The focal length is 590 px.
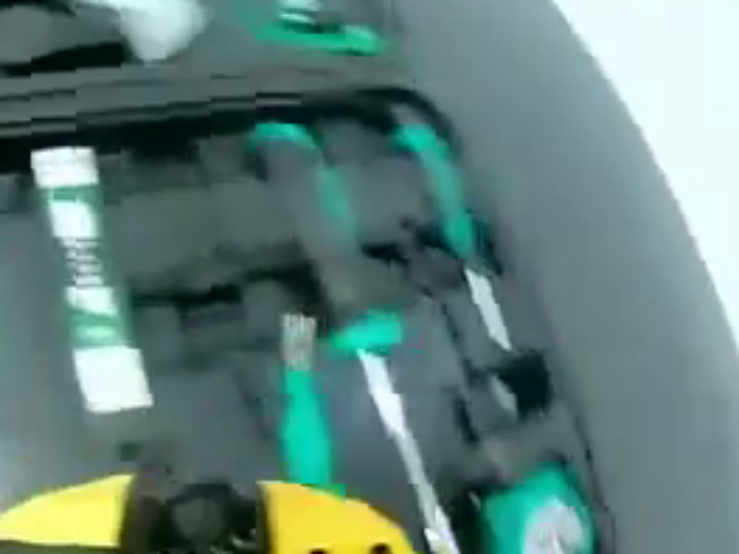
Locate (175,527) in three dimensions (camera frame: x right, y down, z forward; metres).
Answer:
(-0.057, 0.082, 0.172)

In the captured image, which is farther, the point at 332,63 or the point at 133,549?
the point at 332,63

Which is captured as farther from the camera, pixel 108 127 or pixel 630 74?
pixel 630 74

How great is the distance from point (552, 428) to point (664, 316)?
14.8 centimetres

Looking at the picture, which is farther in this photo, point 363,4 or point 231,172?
point 363,4

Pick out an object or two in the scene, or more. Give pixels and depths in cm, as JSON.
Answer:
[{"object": "round tape measure", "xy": [538, 530], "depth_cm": 22.6}]

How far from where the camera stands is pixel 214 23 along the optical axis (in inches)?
10.13

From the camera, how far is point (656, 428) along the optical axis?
0.996 ft

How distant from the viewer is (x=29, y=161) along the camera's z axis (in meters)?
0.193

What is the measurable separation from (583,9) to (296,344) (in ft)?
1.486

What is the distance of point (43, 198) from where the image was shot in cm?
19.1

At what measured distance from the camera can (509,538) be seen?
0.723 ft

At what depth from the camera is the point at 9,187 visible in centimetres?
18.6

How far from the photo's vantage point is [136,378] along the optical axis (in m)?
0.184

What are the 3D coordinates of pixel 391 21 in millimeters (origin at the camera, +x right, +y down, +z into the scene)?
(18, -144, 319)

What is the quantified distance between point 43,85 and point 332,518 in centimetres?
19.9

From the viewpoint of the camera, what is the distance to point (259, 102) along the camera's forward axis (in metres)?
0.250
